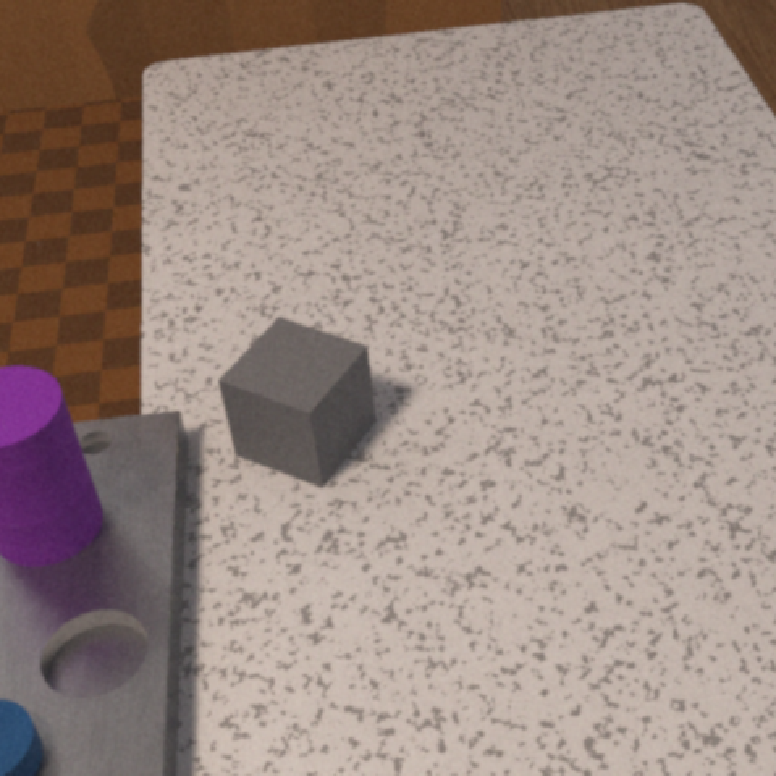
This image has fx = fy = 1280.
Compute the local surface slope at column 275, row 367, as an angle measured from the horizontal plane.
0°
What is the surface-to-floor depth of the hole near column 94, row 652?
8 millimeters
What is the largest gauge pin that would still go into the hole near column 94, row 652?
34 millimeters
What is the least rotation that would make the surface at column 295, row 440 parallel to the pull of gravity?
0°
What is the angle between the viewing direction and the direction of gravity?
47°
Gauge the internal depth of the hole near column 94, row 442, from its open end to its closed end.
5 millimeters
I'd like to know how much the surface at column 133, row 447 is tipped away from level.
0°
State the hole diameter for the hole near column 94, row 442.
12 millimeters
